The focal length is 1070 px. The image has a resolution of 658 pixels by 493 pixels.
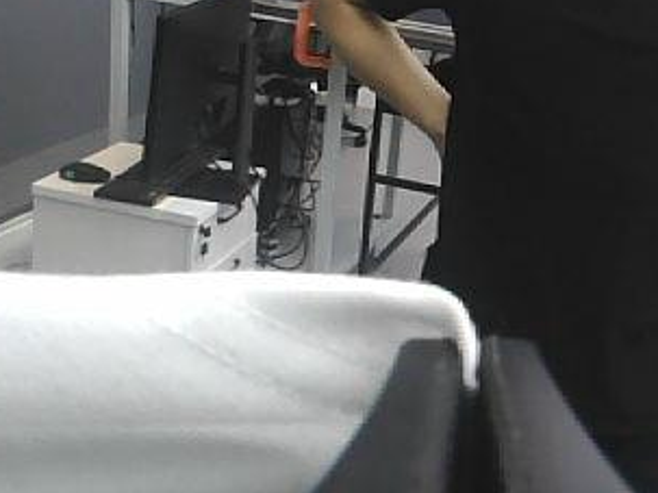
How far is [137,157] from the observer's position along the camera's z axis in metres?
2.74

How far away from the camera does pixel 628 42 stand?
1049mm

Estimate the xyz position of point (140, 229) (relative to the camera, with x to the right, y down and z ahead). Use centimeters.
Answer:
(-41.6, -4.2, 246.7)

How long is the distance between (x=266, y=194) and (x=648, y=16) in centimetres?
220.4

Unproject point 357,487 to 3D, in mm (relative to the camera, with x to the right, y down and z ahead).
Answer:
(2, 19, 89)

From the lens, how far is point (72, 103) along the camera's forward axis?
13.668ft

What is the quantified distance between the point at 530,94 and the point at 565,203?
12.9cm

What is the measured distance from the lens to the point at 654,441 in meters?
1.27

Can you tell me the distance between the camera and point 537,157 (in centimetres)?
114.9

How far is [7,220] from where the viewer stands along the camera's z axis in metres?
3.68

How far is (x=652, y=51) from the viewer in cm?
104.4

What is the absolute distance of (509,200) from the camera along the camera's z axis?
3.950 feet

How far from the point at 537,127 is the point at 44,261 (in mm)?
1693

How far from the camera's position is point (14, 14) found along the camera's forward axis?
376.0cm

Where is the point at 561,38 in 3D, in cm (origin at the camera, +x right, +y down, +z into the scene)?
(23.9, -21.5, 108.0)
